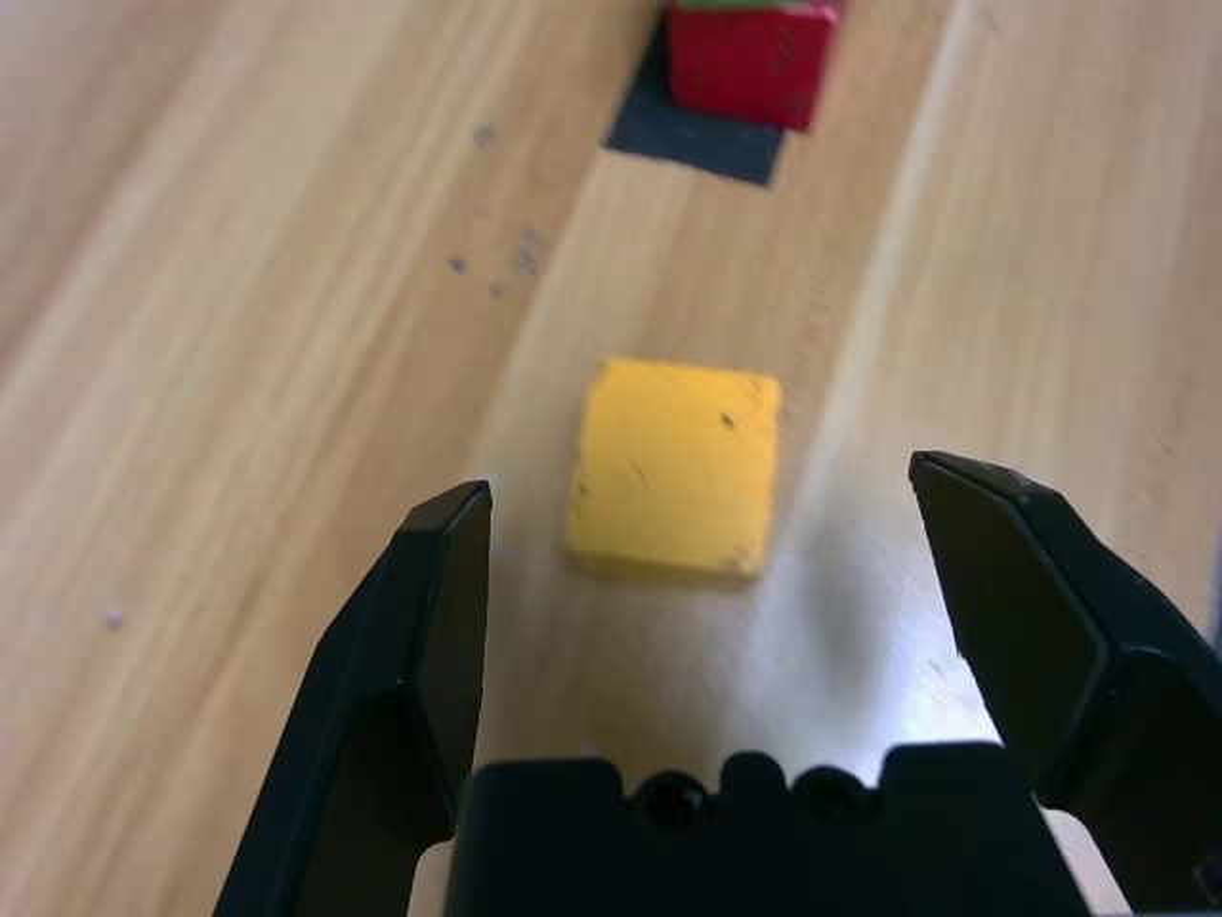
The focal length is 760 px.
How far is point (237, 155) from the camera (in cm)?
23.4
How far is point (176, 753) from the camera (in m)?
0.183
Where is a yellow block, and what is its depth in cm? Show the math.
Pixel: (678, 469)
Edges: (576, 459), (775, 478)
Span in pixels = √((775 - 576)² + (478 - 459)²) = 200 px
True span ≈ 4.6 cm
Distance = focal length · true span / span in pixels = 760 · 4.6 / 200 = 17.5 cm
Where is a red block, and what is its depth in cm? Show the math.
Pixel: (749, 63)
Edges: (669, 65), (827, 65)
Span in pixels = 827 - 669 = 158 px
True span ≈ 4.3 cm
Distance = focal length · true span / span in pixels = 760 · 4.3 / 158 = 20.7 cm
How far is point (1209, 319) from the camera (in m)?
0.187
